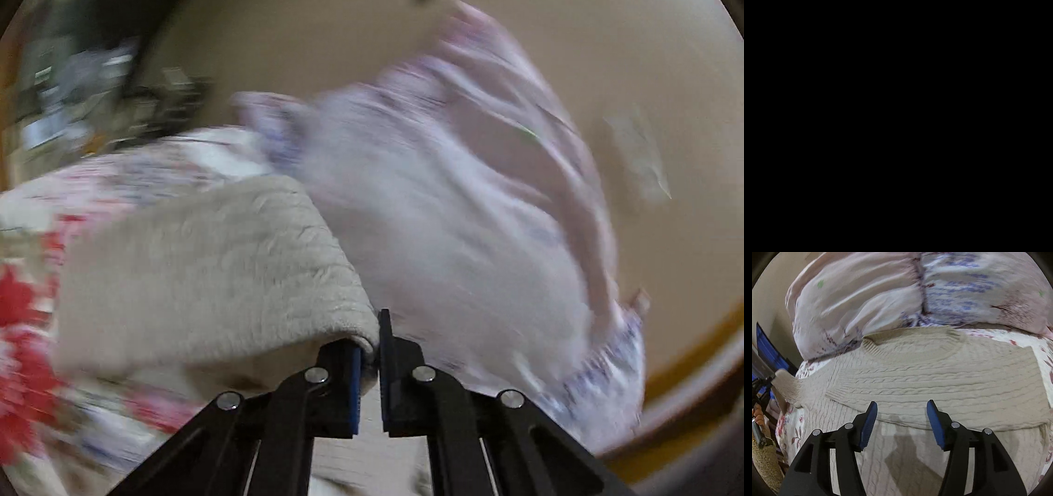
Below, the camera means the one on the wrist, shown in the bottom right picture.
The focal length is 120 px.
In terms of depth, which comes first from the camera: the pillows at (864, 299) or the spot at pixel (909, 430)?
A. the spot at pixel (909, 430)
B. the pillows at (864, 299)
A.
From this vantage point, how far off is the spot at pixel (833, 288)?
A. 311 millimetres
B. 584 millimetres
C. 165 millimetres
C.
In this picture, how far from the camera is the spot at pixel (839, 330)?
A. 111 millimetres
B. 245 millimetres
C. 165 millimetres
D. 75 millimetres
B.
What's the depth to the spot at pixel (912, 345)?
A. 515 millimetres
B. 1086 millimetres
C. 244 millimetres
C.
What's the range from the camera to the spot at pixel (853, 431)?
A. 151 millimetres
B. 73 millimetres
B.
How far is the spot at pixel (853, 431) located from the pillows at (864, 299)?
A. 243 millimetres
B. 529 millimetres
A.
